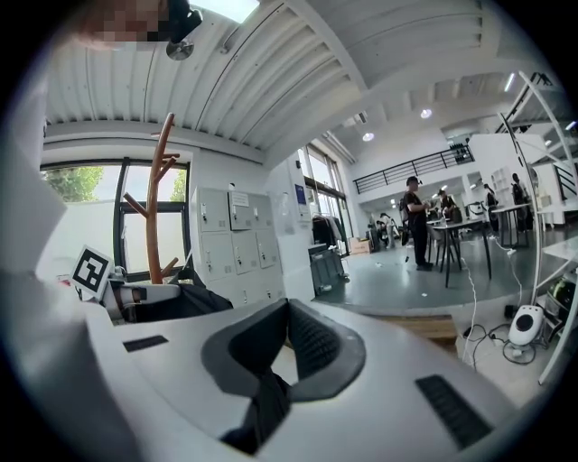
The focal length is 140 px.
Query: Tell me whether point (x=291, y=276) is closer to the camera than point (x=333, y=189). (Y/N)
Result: Y.
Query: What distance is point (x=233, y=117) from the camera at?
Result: 1.41 meters.
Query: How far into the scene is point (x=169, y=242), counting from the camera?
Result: 1.39 meters.
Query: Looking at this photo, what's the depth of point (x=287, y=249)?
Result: 1.80 meters.
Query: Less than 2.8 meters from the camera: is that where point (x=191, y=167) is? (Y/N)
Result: Y.
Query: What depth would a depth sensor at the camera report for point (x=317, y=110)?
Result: 1.41 meters.
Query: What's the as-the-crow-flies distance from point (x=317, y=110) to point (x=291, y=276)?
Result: 2.21 meters.
